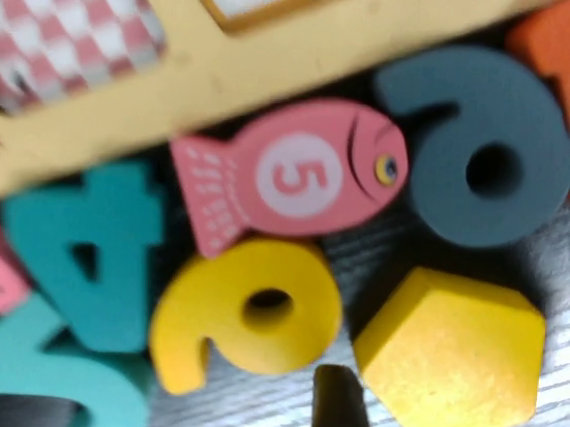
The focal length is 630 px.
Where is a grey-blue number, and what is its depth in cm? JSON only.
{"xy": [477, 145], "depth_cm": 11.0}
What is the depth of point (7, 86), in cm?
11.9
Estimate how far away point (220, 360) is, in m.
0.14
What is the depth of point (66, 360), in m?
0.12
